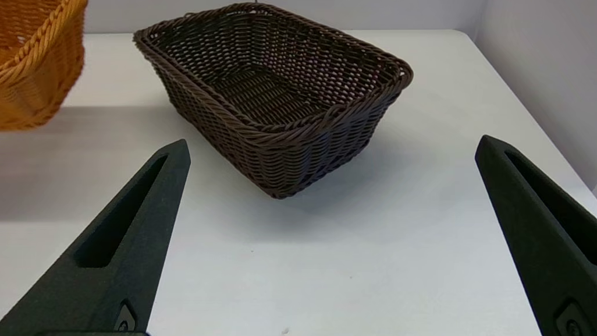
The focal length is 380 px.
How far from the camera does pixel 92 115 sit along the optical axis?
0.519 meters

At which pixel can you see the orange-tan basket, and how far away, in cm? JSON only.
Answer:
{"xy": [0, 52], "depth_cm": 46.6}

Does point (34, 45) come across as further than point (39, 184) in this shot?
No

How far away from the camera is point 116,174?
42.3 centimetres

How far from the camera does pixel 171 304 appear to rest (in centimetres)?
30.0

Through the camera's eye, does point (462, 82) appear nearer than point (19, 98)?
No

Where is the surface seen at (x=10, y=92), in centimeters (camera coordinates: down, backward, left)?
(-6.2, -30.7, 23.8)

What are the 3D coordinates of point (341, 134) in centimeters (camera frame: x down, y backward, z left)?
(-3.1, -35.7, -4.1)

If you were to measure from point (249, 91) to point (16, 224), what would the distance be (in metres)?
0.307

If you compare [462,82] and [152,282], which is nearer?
[152,282]

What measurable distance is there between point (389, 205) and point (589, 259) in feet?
0.967

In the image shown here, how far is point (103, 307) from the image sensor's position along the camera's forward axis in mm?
70

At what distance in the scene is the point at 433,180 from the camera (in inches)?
15.80

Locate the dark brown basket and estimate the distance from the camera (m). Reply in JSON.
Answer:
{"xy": [273, 87], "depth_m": 0.531}

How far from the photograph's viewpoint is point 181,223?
0.364 m

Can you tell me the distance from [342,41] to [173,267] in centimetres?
30.1

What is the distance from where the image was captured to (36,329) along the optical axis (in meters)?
0.064

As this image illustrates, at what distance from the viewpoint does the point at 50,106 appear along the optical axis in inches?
13.94

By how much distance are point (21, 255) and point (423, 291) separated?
0.355 meters
